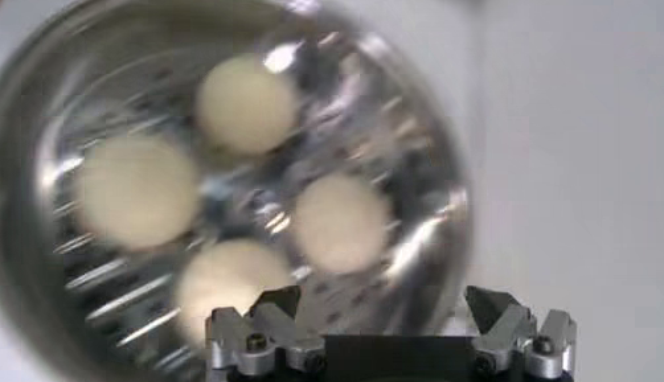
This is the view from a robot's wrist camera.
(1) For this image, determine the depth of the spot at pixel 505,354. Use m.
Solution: Approximately 0.146 meters.
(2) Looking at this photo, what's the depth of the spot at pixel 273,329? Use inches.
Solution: Approximately 6.4 inches.
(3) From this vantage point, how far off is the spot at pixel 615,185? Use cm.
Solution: Approximately 43.8 centimeters.
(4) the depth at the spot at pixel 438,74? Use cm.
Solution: Approximately 61.7 centimeters.
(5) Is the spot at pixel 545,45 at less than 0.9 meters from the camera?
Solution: Yes.
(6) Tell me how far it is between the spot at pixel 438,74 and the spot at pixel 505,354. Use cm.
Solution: Approximately 53.1 centimeters.
